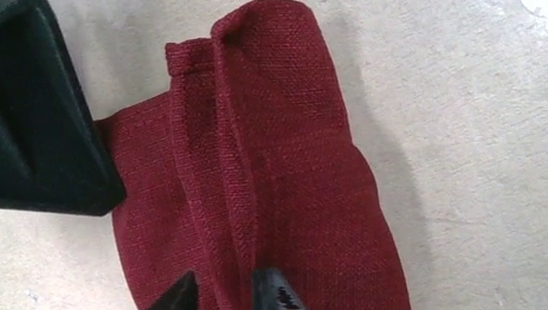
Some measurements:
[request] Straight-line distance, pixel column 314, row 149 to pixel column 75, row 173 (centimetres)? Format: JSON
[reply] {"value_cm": 7.6}
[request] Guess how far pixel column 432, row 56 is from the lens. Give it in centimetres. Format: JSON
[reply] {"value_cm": 17.0}
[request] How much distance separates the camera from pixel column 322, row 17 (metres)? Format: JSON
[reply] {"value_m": 0.180}
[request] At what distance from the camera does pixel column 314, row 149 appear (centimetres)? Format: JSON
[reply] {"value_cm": 16.5}
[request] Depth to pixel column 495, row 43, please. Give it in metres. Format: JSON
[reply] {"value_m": 0.165}
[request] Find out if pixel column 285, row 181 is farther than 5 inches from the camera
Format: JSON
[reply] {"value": true}
